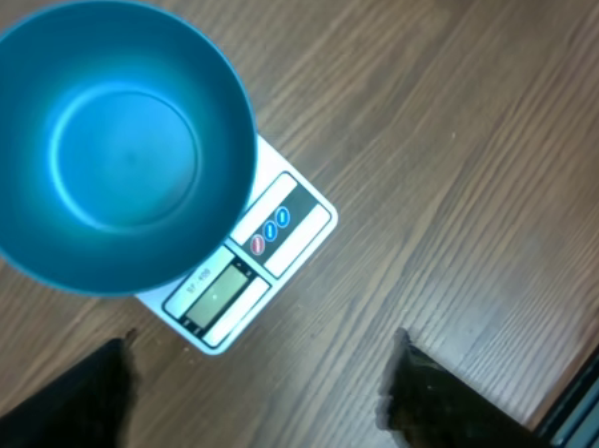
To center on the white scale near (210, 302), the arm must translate left.
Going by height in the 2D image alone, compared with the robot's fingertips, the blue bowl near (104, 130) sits higher.
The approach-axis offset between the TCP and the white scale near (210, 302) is 20 cm.
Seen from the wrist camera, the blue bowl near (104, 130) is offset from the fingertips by 12 cm to the left.
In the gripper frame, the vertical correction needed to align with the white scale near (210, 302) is 14 cm down.
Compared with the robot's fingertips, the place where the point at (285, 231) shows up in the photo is higher.
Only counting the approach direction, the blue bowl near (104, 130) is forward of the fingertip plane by 23 cm.
